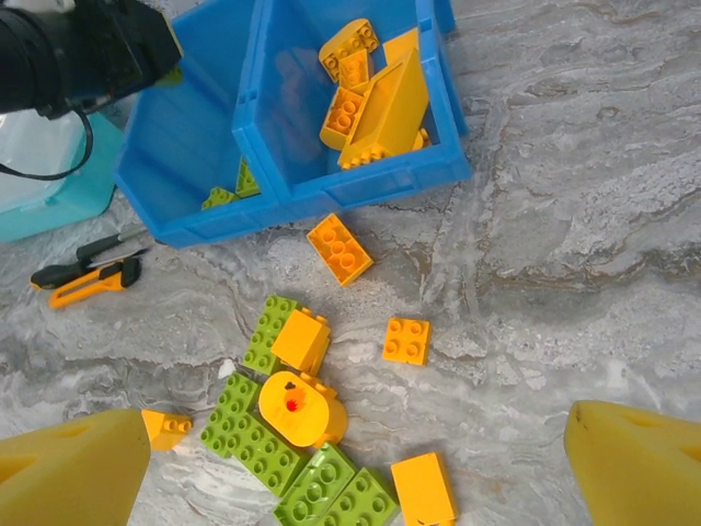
Query: What distance is point (91, 220) from the camera at, in millimetres?
Result: 595 millimetres
Query: Not the pixel distance, the real one: how far is point (271, 207) from point (435, 287), in millimetres?
Result: 154 millimetres
Query: how far is it point (91, 220) to point (328, 58)
Use millimetres.
Result: 403 millimetres
Query: Which of point (122, 267) and point (338, 326) is at the front, depth-wise?
Result: Point (338, 326)
Query: Who's closer to the camera, point (328, 58) or point (271, 207)?
Result: Point (271, 207)
Query: dist point (593, 241) to point (338, 326), in millimetres?
Result: 197 millimetres
Query: How far off is point (593, 241) from whoever took this picture, in millimetres?
Result: 289 millimetres
Query: Give the depth of point (435, 287) relative to the camera. Use millimetres.
Result: 328 millimetres
